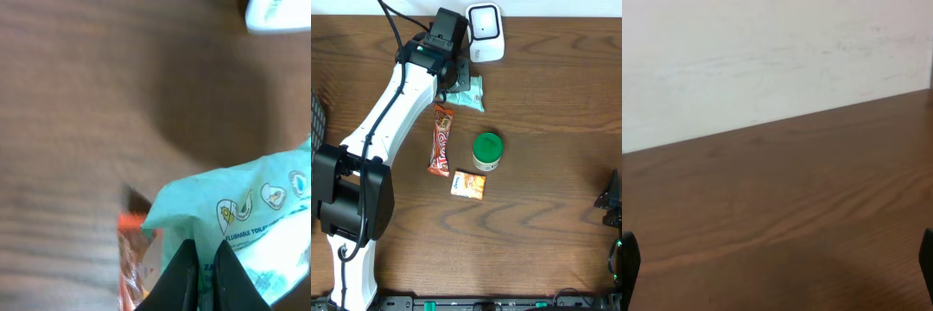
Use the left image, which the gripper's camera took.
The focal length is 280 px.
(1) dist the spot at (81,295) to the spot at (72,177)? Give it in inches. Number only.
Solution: 3.5
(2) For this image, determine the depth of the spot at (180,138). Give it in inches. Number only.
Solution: 8.4
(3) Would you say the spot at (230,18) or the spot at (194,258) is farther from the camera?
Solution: spot at (230,18)
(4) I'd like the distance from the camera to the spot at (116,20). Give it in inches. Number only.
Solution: 8.5
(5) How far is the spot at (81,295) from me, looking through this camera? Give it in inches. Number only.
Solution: 8.6
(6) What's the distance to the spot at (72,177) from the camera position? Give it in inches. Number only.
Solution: 8.6
